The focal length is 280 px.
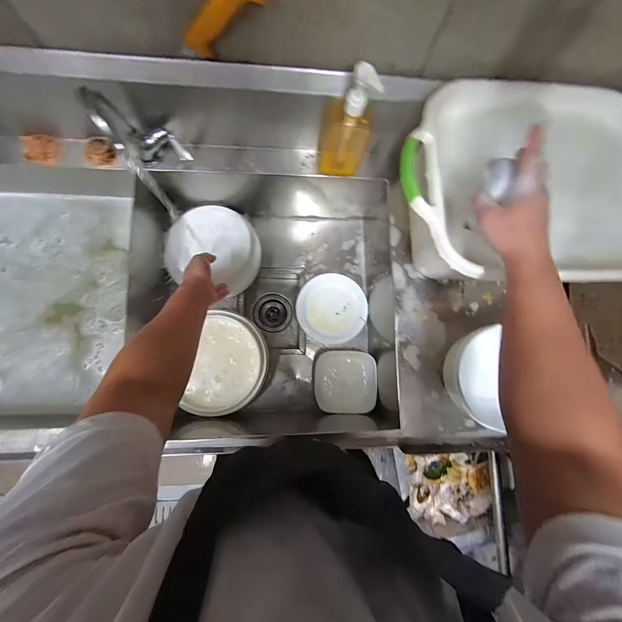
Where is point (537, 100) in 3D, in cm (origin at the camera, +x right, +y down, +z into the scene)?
(42.9, -40.0, 53.9)

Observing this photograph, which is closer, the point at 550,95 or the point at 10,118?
the point at 550,95

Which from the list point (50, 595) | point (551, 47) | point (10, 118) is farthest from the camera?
point (10, 118)

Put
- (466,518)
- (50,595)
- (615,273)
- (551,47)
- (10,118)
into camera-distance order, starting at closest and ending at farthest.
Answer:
(50,595) → (551,47) → (615,273) → (10,118) → (466,518)

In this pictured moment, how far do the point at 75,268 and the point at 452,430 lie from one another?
0.918 meters

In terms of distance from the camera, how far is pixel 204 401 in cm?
68.6

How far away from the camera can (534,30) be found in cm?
43.0

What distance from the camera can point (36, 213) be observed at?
680mm

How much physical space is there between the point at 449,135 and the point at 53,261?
882mm

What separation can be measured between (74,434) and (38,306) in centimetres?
59.3

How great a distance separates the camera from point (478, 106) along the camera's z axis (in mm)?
509

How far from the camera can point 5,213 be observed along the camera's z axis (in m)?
0.681

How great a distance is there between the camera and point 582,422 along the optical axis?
0.926 ft

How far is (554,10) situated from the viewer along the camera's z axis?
1.309 ft

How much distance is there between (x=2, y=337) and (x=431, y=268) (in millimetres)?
968

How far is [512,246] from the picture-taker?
366 mm

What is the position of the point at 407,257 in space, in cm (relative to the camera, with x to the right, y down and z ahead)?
(20.8, -11.6, 61.0)

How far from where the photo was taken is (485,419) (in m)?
0.507

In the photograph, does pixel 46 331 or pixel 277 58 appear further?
pixel 46 331

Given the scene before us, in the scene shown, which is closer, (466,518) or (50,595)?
(50,595)

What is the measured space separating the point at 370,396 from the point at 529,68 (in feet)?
2.358

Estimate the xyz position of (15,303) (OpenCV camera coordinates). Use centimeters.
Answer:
(-67.7, -1.7, 65.1)

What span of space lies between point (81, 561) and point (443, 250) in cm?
49.4
